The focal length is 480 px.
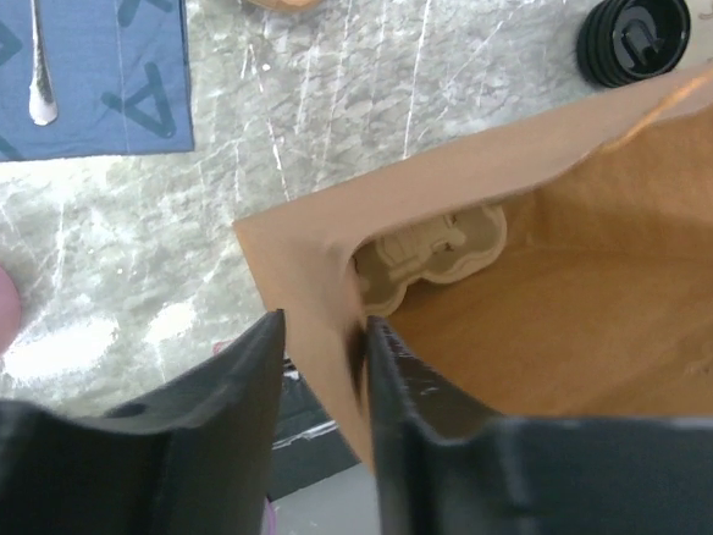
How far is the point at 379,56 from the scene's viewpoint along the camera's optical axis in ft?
1.436

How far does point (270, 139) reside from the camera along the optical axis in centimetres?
41.3

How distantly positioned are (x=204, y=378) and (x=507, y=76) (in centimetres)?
48.9

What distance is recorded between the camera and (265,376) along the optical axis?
4.75 inches

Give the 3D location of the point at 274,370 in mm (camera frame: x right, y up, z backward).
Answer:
(-24, -30, -137)

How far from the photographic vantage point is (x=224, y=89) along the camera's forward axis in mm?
394

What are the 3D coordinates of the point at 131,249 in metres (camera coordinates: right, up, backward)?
(-0.184, 0.014, -0.384)

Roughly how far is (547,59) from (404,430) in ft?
1.745

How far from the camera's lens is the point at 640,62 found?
1.614 ft

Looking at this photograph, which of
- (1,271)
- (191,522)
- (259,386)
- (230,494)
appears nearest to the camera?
(191,522)

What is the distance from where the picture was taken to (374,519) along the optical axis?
0.496 m

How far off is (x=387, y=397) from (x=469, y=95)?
43.9 centimetres

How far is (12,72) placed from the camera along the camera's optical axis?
1.105ft

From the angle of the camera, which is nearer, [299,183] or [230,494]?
[230,494]

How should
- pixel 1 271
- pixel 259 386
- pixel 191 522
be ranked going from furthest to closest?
1. pixel 1 271
2. pixel 259 386
3. pixel 191 522

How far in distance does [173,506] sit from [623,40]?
57.8 cm

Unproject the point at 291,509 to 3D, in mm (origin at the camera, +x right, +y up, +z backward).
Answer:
(-64, -236, -461)

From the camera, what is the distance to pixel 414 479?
0.062 metres

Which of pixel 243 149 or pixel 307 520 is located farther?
pixel 307 520

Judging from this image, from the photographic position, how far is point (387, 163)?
45.4 centimetres

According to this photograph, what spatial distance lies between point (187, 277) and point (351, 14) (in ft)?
0.898

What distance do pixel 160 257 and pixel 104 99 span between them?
0.129 metres
